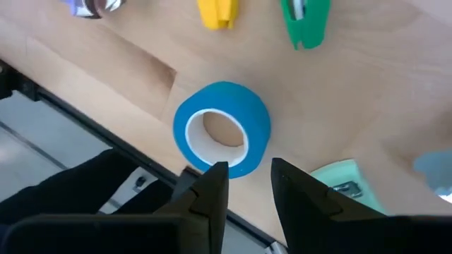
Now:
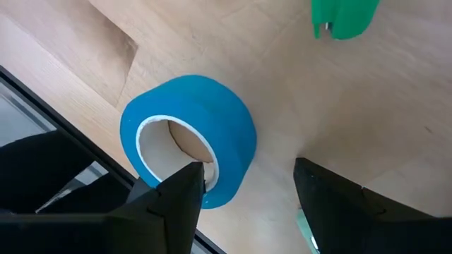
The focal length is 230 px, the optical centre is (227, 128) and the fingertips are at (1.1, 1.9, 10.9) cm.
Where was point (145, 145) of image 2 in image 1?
[192, 136]
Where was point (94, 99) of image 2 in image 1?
[145, 115]
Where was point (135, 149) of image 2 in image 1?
[185, 140]
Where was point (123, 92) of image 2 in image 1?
[165, 106]
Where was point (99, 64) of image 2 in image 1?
[147, 90]
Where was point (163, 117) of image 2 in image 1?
[205, 110]
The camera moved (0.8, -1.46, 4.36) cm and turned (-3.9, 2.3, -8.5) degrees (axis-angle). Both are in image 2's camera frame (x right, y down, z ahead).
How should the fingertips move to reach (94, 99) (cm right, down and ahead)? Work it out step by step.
Match in image 1: (145, 115)
Lens distortion: small
Without the rotation = (145, 115) rotated by (3.9, -2.3, 8.5) degrees = (138, 86)
Parallax in x = 138 - 94 = 44 px
Pixels from centre = 138 - 227 = -89 px
Depth = (focal length * move right - pixels from centre * move ahead) / parallax = (230 * 0.8 - (-89) * 4.36) / 44 = (184 - (-388.04)) / 44 = 572.04 / 44 = 13.0 cm
Right of the camera = (x - centre x) * depth / focal length = (94 - 227) * 13.0 / 230 = -7.5 cm
Down from the camera = (y - centre y) * depth / focal length = (99 - 128) * 13.0 / 230 = -1.6 cm
From the fingertips = (right, down, depth) - fingertips = (-7.5, -1.6, 13.0) - (1.1, 1.9, 10.9) = (-8.6, -3.5, 2.1) cm
Between the fingers? no
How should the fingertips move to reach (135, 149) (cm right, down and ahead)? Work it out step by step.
Match in image 1: (185, 140)
Lens distortion: small
Without the rotation = (185, 140) rotated by (3.9, -2.3, 8.5) degrees = (175, 117)
Parallax in x = 175 - 135 = 40 px
Pixels from centre = 175 - 227 = -52 px
Depth = (focal length * move right - pixels from centre * move ahead) / parallax = (230 * 0.8 - (-52) * 4.36) / 40 = (184 - (-226.72)) / 40 = 410.72 / 40 = 10.3 cm
Right of the camera = (x - centre x) * depth / focal length = (135 - 227) * 10.3 / 230 = -4.1 cm
Down from the camera = (y - centre y) * depth / focal length = (149 - 128) * 10.3 / 230 = 0.9 cm
From the fingertips = (right, down, depth) - fingertips = (-4.1, 0.9, 10.3) - (1.1, 1.9, 10.9) = (-5.2, -1.0, -0.6) cm
Between the fingers? no
